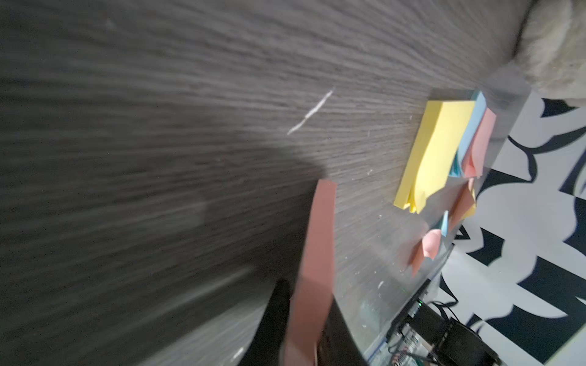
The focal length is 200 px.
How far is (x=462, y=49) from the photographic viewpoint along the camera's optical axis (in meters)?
0.130

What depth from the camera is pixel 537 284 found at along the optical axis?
1.819 feet

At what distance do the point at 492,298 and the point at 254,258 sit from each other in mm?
890

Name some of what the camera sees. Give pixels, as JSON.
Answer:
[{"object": "pink page", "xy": [316, 253]}]

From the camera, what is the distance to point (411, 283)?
392mm

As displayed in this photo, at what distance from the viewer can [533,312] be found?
567 mm

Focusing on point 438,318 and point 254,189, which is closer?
point 254,189

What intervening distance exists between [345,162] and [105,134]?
0.080 metres

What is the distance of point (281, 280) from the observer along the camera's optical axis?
92mm

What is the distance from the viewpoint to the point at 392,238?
0.194 metres

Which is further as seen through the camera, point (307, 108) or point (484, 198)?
point (484, 198)

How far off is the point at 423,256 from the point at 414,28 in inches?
12.39

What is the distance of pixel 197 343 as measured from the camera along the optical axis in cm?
7.8

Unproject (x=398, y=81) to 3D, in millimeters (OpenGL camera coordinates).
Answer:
(47, 41, -96)

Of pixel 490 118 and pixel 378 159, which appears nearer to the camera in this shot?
pixel 378 159

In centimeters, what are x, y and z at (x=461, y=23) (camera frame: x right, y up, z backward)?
(9.3, 8.1, -11.6)

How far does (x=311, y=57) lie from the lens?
0.062 metres

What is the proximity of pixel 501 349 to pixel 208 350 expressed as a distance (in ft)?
3.177
